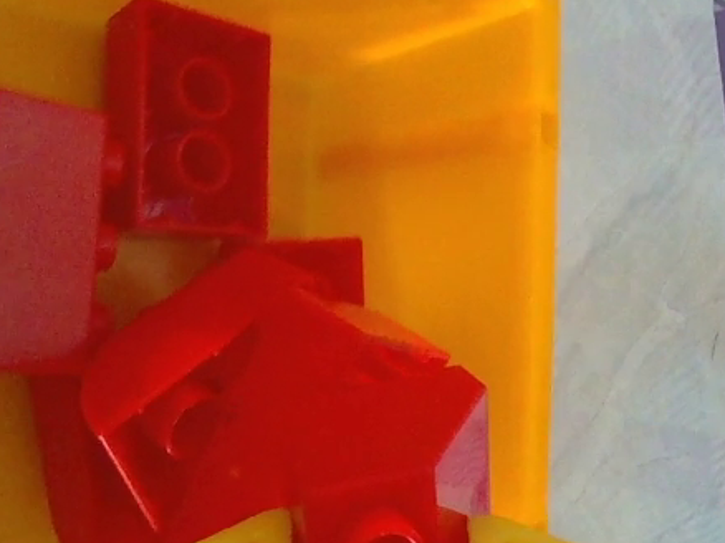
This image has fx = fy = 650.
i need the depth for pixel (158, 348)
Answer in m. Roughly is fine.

0.12 m

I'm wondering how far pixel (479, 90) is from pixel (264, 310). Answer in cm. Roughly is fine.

7 cm

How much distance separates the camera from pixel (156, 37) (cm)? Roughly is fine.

14 cm

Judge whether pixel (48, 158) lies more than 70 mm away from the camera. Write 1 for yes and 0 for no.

1

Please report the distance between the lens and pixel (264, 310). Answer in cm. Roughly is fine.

12 cm

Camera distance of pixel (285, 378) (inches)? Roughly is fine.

4 in

